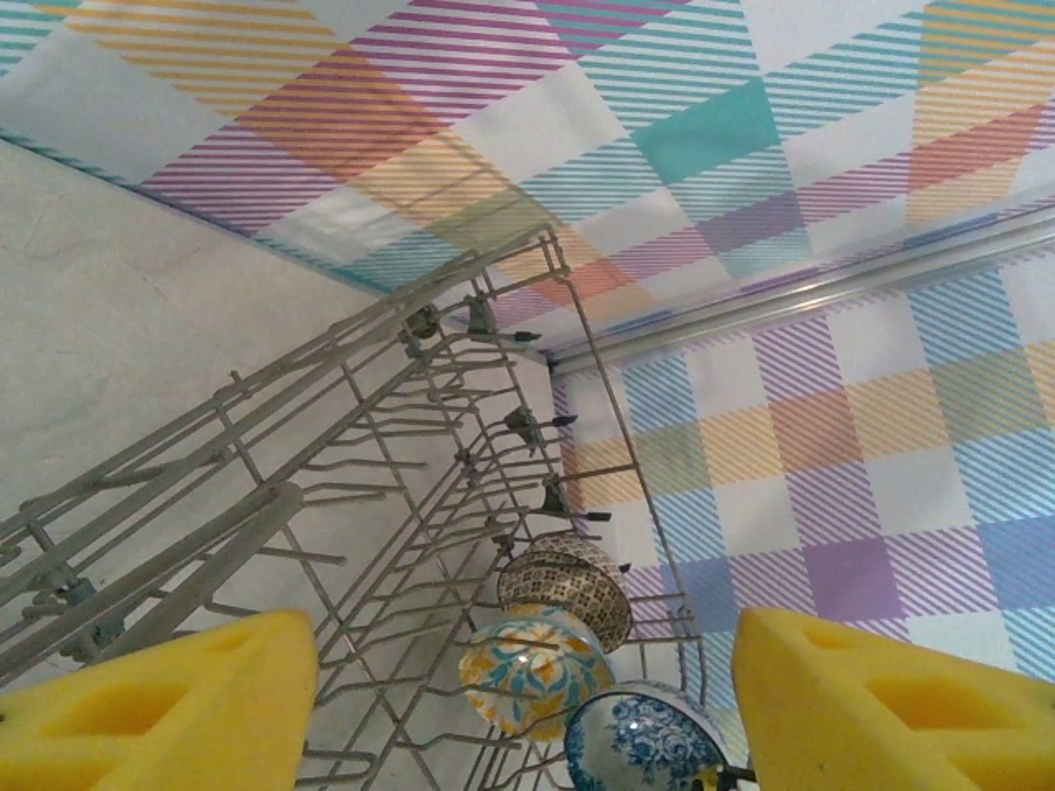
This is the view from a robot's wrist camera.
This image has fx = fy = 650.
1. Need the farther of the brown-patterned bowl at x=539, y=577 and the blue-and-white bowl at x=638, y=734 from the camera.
the brown-patterned bowl
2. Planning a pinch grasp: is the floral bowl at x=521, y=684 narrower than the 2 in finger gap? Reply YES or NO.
NO
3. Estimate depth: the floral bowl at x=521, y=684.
17.8 in
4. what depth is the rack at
18.9 in
